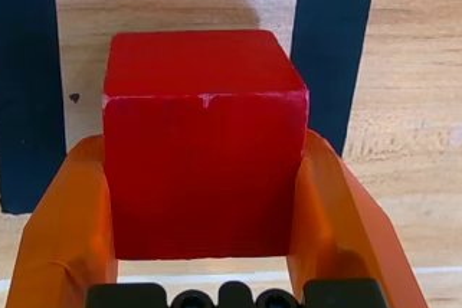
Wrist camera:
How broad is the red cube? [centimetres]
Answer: 3.9
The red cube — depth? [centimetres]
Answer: 10.6
